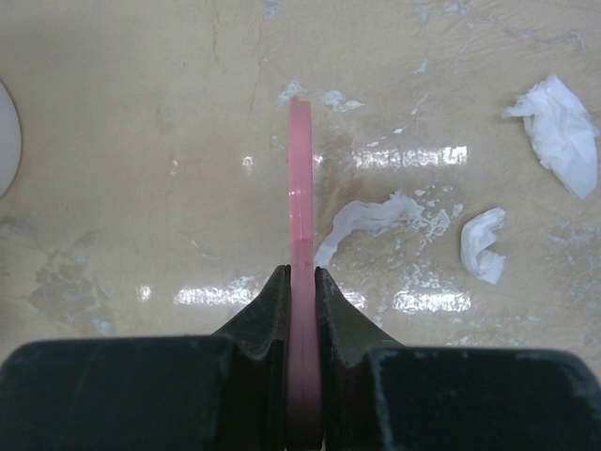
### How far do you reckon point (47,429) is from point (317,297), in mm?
88 millimetres

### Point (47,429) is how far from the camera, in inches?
1.2 inches

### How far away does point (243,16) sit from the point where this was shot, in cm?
31.0 centimetres

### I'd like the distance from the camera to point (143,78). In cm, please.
33.3 centimetres

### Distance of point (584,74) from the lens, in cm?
27.0 centimetres

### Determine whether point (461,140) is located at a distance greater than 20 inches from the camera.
nope

